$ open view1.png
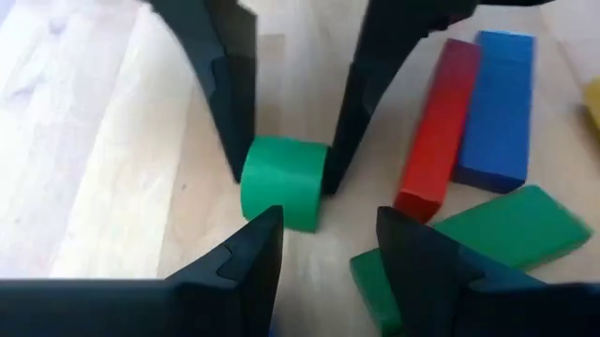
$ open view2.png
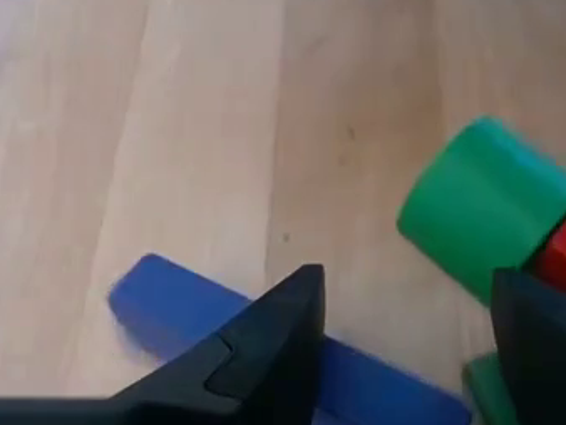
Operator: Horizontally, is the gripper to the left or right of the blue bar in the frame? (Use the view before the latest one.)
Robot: left
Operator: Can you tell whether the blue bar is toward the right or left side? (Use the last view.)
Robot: right
